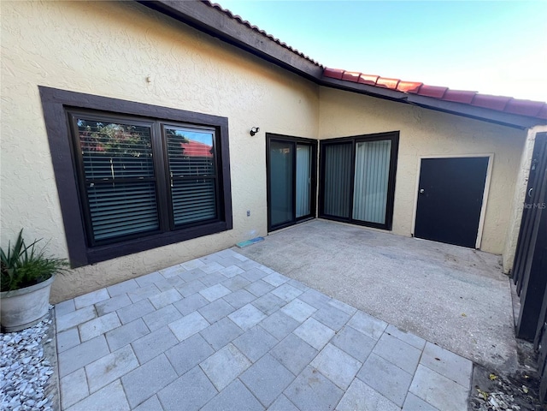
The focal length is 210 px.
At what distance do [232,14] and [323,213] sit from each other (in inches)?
185

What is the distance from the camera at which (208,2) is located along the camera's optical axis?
9.02ft

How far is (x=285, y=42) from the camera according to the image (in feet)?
12.4

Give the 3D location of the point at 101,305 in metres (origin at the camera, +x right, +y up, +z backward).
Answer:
(-1.96, -1.13, -2.40)

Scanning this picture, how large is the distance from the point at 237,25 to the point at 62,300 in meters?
4.33

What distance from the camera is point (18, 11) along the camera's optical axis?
2.04 m

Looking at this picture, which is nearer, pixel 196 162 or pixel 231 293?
pixel 231 293

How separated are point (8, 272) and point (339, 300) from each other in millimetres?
3304

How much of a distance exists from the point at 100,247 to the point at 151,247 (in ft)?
1.93

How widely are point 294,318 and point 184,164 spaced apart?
2.77 m

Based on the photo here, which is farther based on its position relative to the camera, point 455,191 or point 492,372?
point 455,191

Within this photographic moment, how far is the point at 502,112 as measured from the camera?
2.72 metres

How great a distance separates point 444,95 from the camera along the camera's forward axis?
123 inches

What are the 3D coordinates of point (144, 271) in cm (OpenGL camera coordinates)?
(-188, -96, -308)

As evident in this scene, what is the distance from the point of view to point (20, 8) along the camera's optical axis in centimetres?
204

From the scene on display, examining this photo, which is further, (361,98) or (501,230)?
(361,98)

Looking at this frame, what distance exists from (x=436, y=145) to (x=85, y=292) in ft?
19.9

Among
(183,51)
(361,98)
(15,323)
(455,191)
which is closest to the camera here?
(15,323)

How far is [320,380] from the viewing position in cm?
152

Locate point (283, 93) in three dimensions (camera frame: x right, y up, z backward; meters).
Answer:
(0.22, 2.45, -4.62)

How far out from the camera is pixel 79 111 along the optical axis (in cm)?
247

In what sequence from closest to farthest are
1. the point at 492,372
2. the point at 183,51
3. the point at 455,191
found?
the point at 492,372
the point at 183,51
the point at 455,191

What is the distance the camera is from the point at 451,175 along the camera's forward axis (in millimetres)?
3928
